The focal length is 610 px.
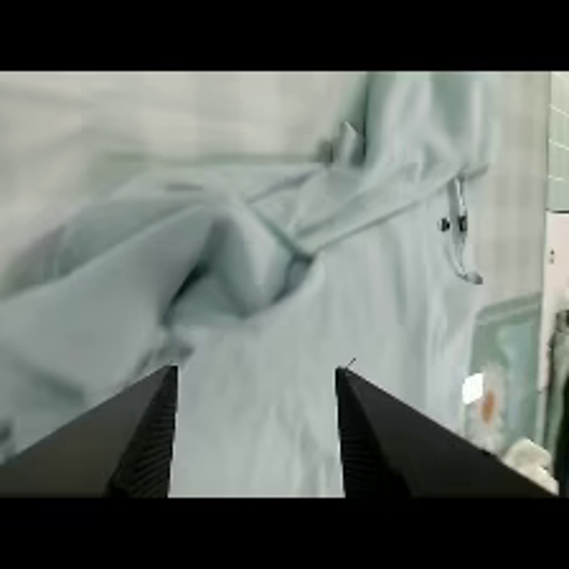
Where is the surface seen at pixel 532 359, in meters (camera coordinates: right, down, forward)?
(0.363, 0.089, 0.831)

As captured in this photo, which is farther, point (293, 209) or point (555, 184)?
point (555, 184)

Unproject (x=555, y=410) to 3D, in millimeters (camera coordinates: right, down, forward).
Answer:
(430, 172, 905)

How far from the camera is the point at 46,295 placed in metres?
0.30

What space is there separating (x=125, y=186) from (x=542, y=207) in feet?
2.15

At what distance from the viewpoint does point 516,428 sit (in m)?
0.81

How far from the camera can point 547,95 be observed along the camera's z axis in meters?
0.80

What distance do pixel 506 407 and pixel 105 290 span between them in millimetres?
613

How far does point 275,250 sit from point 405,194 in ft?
0.60

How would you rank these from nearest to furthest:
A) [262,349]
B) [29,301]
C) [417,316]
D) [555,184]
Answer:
[29,301] → [262,349] → [417,316] → [555,184]

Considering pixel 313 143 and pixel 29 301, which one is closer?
pixel 29 301

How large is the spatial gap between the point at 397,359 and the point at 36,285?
1.184 ft

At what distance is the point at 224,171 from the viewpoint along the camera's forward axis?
393 mm

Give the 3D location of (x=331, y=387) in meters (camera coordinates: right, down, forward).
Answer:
(0.054, 0.076, 0.496)

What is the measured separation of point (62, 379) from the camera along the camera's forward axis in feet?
1.04

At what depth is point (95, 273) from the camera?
0.33 m

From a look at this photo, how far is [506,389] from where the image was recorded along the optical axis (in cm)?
77.1

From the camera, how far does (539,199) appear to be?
0.81 m

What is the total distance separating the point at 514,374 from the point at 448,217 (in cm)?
28.0

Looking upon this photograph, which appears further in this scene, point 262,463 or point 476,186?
point 476,186

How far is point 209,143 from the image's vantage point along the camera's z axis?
15.05 inches

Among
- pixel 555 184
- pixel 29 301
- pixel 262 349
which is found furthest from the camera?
pixel 555 184

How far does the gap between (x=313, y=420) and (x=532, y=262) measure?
471 mm
